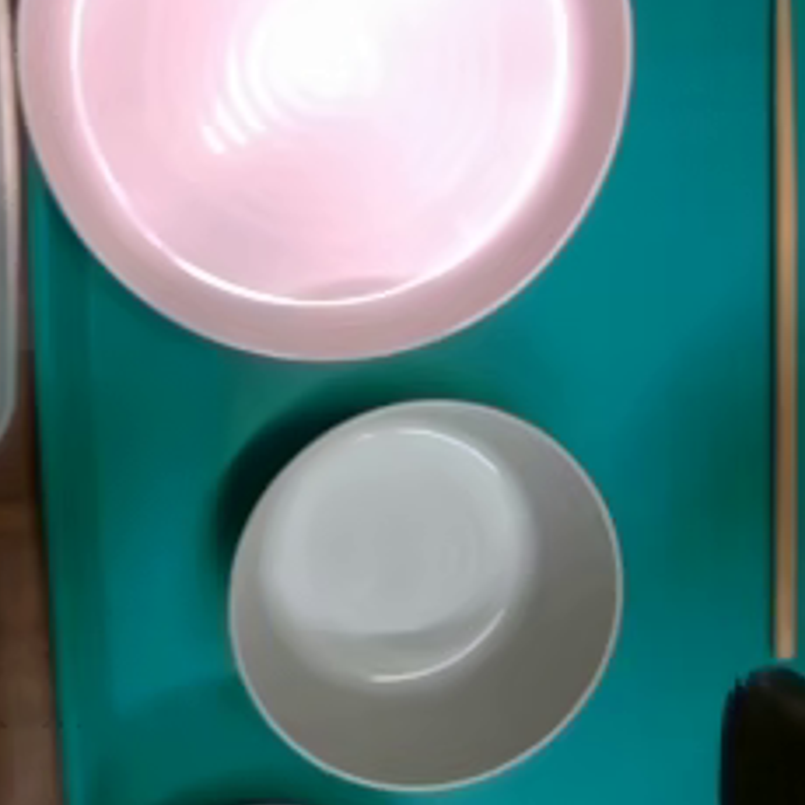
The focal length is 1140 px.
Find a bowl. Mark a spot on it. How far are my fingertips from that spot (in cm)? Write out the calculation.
Where the fingertips would meet: pixel (321, 714), depth ≈ 9.5 cm
Bowl: pixel (425, 586), depth ≈ 38.6 cm
Forward = object depth - fingertip depth = 38.6 - 9.5 = 29.1 cm
Right of the fingertips ≈ 3.2 cm
Down from the fingertips ≈ 5.9 cm
Distance = √(forward² + right² + down²) = √(29.1² + 3.2² + 5.9²) = 29.9 cm
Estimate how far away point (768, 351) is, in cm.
40.2
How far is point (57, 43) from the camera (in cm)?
33.6
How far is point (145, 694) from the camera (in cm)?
37.7
